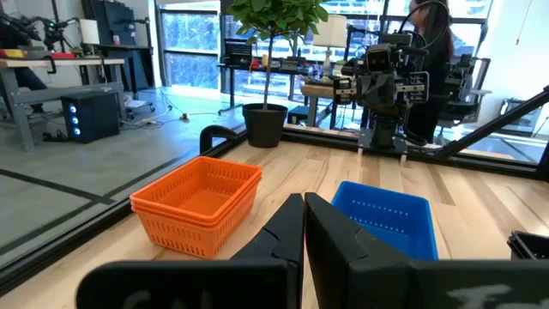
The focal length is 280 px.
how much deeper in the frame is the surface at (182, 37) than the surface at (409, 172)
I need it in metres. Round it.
4.5
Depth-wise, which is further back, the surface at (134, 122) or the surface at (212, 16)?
surface at (212, 16)
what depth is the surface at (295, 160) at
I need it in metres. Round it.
0.7
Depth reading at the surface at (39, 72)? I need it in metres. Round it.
3.2
